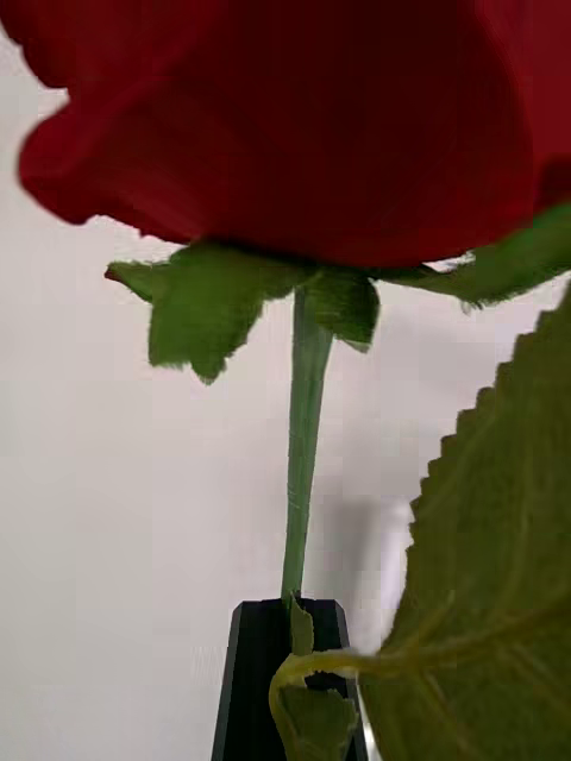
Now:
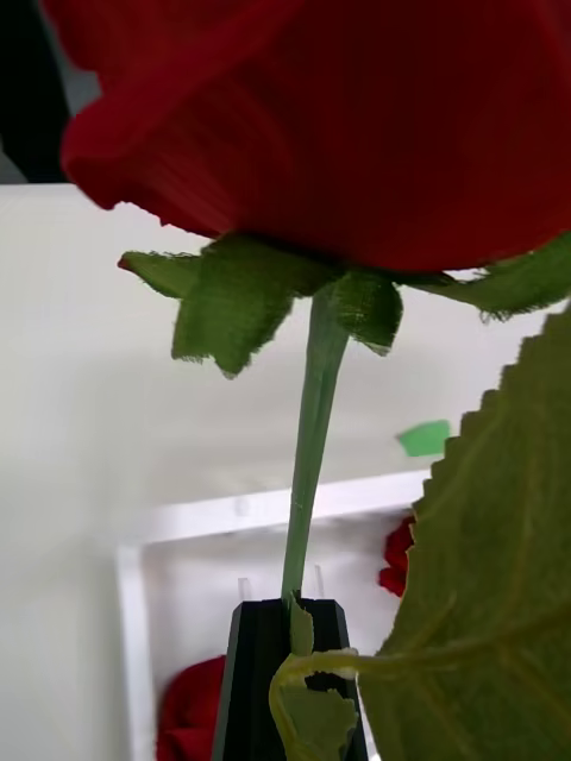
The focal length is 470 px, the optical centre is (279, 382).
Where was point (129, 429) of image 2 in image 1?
[388, 387]
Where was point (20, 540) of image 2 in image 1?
[273, 458]
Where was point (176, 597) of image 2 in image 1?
[394, 553]
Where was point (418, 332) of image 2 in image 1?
out of view
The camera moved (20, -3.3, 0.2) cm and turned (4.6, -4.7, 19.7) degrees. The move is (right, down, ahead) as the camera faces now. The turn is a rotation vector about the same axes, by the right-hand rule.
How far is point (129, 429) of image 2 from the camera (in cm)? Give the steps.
Same point in image 1: (388, 387)
Lens distortion: small
Corrected for the turn = (388, 387) rotated by (-4.6, 4.7, -19.7) degrees = (431, 380)
Parallax in x = 431 - 129 = 302 px
Pixels from centre = 431 - 279 = 152 px
Depth = (focal length * move right - pixels from centre * move ahead) / parallax = (470 * 20 - 152 * 0.2) / 302 = (9400 - 30.4) / 302 = 9369.6 / 302 = 31.0 cm
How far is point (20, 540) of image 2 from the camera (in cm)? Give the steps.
Same point in image 1: (273, 458)
Lens distortion: small
Corrected for the turn = (273, 458) rotated by (-4.6, 4.7, -19.7) degrees = (344, 488)
Parallax in x = 344 - 20 = 324 px
Pixels from centre = 344 - 279 = 65 px
Depth = (focal length * move right - pixels from centre * move ahead) / parallax = (470 * 20 - 65 * 0.2) / 324 = (9400 - 13) / 324 = 9387 / 324 = 29.0 cm
